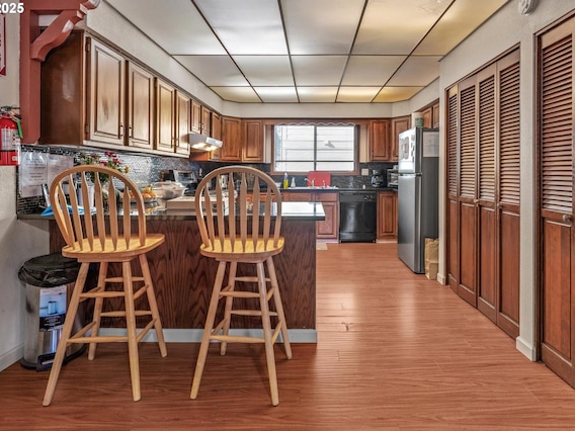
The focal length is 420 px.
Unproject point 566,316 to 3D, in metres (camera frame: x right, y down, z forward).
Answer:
(1.44, 0.52, 2.11)

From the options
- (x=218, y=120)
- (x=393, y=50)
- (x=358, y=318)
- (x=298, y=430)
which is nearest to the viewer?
(x=298, y=430)

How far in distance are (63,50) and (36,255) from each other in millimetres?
1260

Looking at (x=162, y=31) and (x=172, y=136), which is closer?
(x=162, y=31)

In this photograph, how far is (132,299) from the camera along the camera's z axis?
207 centimetres

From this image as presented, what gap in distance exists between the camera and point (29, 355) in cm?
234

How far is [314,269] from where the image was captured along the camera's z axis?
8.67ft

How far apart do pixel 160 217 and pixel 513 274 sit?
227cm

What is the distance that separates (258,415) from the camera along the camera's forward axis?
1840mm

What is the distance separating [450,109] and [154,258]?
299 cm

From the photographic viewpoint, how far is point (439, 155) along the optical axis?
4168 mm

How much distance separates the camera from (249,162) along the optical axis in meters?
6.94

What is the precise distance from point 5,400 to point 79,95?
1.70 meters

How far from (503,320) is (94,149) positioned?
10.2 feet

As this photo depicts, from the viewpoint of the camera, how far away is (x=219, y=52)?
4100mm

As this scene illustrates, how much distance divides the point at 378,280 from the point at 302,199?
270 centimetres

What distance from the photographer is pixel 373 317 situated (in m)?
3.14

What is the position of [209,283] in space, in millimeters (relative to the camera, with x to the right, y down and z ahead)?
(-493, 431, 2649)

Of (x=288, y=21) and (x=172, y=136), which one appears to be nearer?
(x=288, y=21)

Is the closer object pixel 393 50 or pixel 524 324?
pixel 524 324

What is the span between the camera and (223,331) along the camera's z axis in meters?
2.31

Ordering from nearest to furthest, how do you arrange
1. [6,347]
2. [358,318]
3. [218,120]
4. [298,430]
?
[298,430], [6,347], [358,318], [218,120]

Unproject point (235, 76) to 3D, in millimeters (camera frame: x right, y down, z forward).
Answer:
(-627, -1683, 5068)
